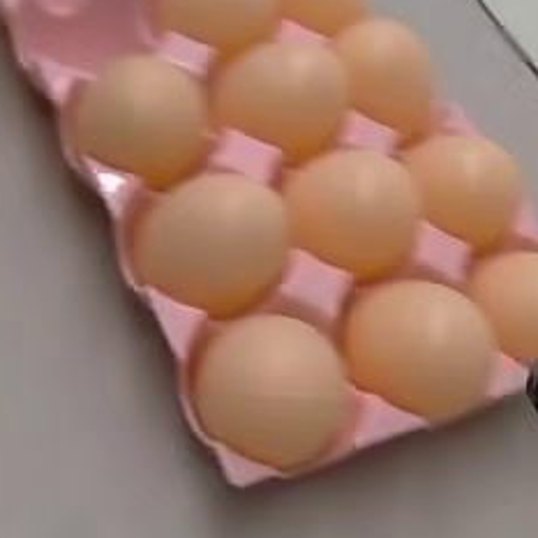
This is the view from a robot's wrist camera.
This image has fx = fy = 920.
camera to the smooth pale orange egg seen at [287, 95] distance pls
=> About 275 mm
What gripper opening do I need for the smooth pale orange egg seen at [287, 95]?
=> About 40 mm
